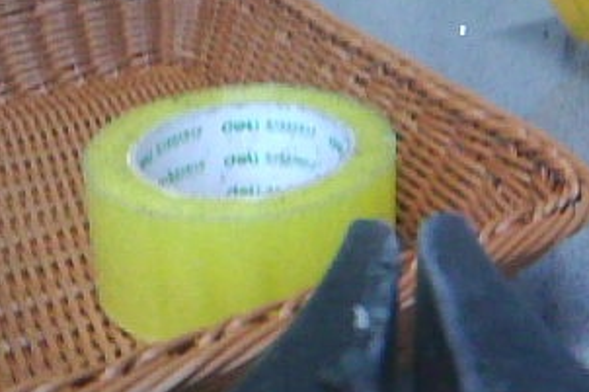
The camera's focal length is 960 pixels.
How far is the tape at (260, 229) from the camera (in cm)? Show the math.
True span ≈ 10.9 cm
Edge pixels: (91, 241), (394, 146)
Apparent span = sqrt((394 - 91)^2 + (241 - 146)^2) = 318 px
Depth = focal length * true span / apparent span = 960 * 10.9 / 318 = 32.9 cm
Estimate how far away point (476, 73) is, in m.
0.580
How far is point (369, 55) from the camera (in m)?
0.430
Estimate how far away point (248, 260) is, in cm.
30.1
